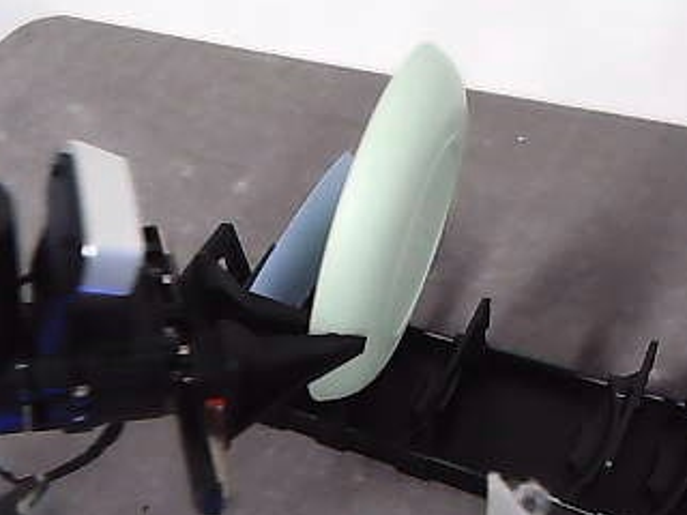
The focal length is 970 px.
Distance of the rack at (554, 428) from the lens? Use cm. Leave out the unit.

66.7

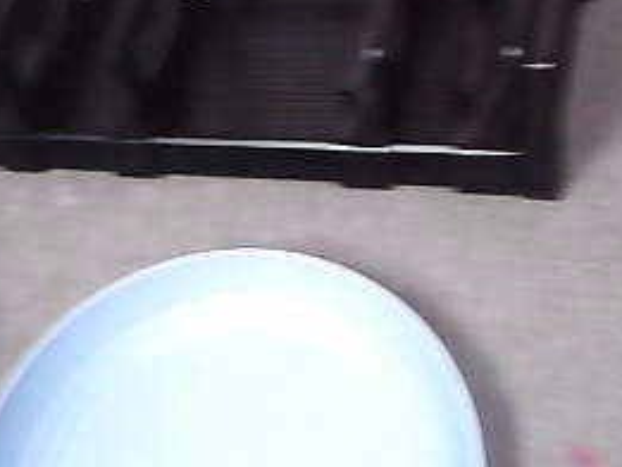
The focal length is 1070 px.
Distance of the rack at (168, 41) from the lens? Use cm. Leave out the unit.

52.8

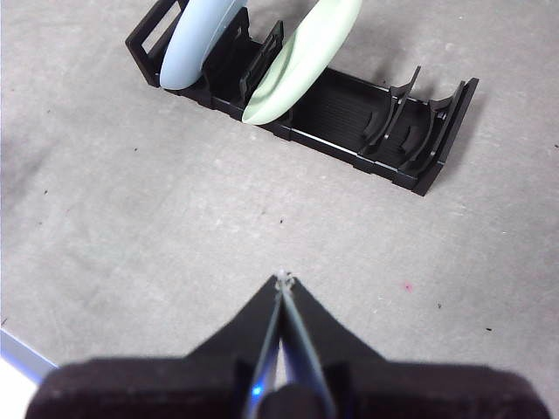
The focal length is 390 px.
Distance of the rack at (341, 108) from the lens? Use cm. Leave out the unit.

51.2

